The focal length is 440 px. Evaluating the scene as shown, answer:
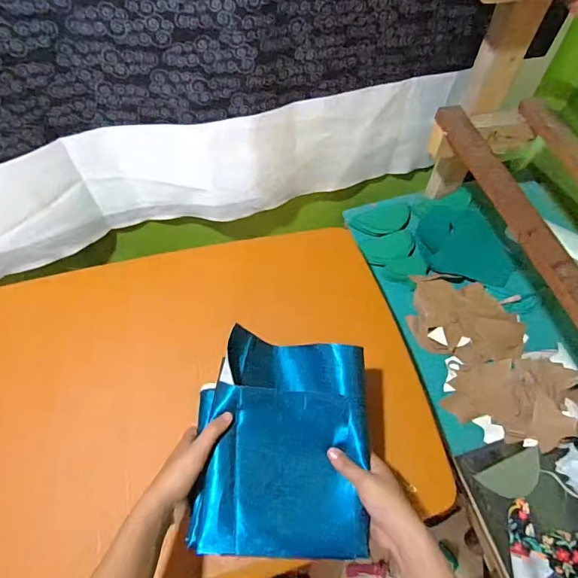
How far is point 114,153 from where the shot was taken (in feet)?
2.34

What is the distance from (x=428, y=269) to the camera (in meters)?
0.83

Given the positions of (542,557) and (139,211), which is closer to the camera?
(542,557)

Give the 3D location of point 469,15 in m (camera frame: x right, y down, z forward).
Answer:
(0.273, -0.415, 0.660)

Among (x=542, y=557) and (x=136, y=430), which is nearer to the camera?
(x=542, y=557)

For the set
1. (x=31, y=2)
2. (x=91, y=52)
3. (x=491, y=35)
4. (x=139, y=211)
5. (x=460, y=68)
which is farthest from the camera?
(x=139, y=211)

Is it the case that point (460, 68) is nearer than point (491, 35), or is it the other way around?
point (491, 35)

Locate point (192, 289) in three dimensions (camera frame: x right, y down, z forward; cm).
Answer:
(-18.0, 0.1, 81.2)

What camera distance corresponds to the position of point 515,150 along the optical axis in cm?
100.9

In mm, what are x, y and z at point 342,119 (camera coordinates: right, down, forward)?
(95, -299, 768)

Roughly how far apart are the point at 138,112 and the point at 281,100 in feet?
0.72

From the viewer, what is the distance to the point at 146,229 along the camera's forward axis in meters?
0.90

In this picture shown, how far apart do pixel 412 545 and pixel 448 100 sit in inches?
28.24

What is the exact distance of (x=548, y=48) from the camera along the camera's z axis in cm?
76.0

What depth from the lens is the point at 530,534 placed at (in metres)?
0.61

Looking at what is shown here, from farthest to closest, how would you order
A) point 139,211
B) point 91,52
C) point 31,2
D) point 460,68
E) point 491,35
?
1. point 139,211
2. point 460,68
3. point 491,35
4. point 91,52
5. point 31,2

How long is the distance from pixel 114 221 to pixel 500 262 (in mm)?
748

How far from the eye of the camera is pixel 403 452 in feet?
1.95

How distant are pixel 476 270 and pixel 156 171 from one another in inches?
24.26

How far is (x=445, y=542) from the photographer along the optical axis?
110.4 cm

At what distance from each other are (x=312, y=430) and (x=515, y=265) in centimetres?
55.8

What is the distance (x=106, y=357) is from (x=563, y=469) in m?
0.76

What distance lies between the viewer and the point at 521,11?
60.2cm
